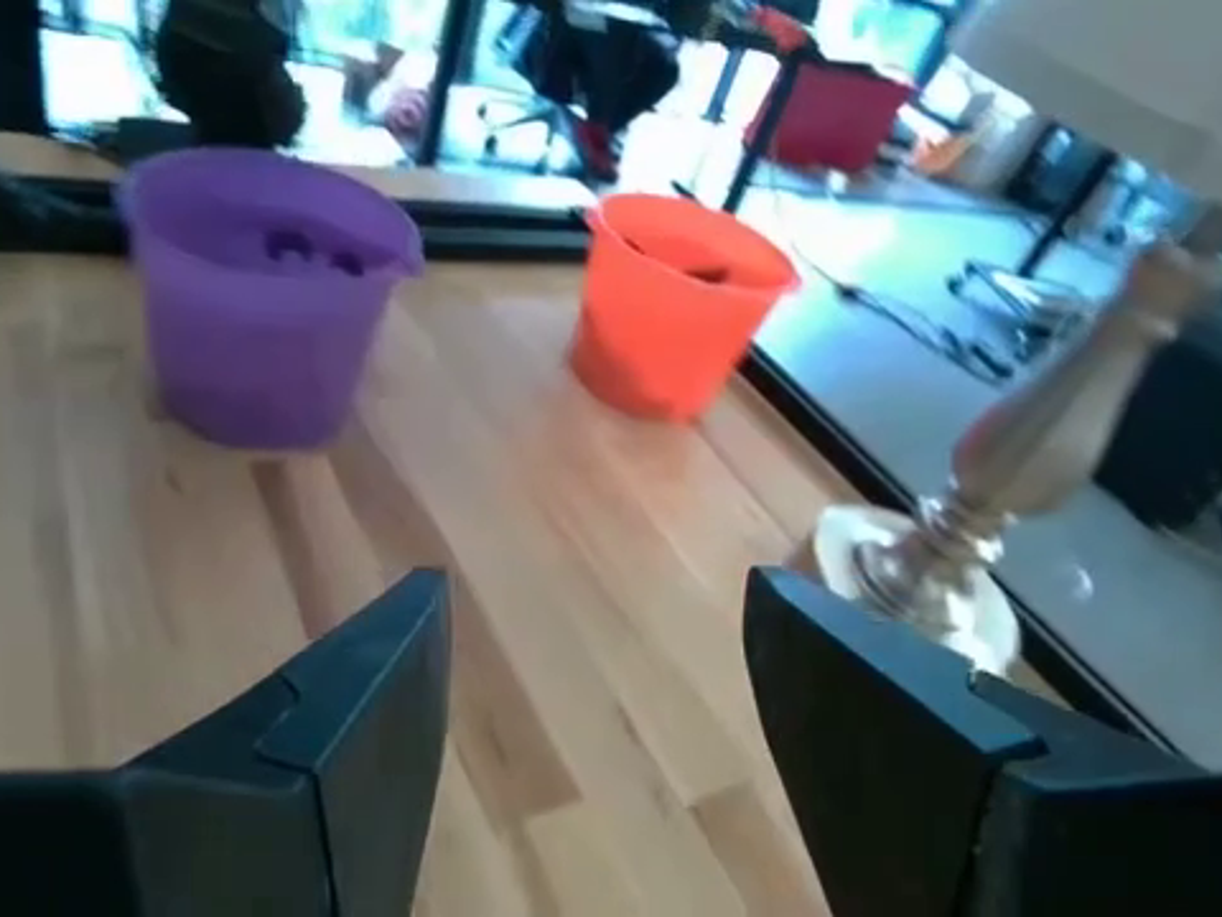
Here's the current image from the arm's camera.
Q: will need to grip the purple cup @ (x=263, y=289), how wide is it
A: 128 millimetres
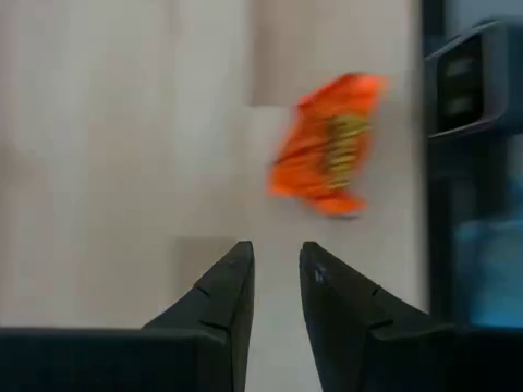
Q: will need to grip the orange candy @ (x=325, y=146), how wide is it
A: 42 millimetres
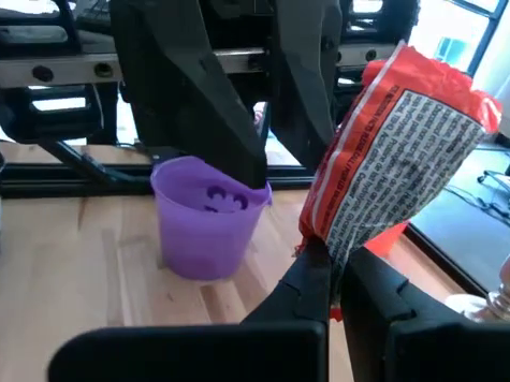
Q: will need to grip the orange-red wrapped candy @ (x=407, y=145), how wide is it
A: 31 millimetres
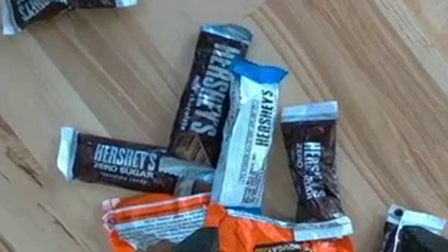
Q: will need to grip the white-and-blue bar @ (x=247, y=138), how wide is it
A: 27 millimetres
